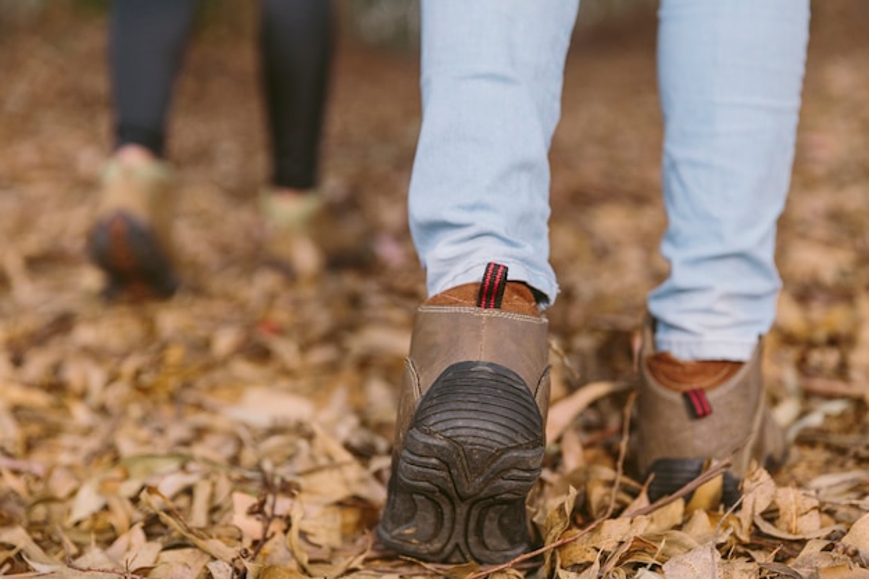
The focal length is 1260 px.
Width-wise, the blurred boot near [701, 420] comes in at 10.6 centimetres.
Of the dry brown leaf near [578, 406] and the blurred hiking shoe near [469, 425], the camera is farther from the dry brown leaf.
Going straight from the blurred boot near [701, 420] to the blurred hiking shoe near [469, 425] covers 19.6 centimetres.
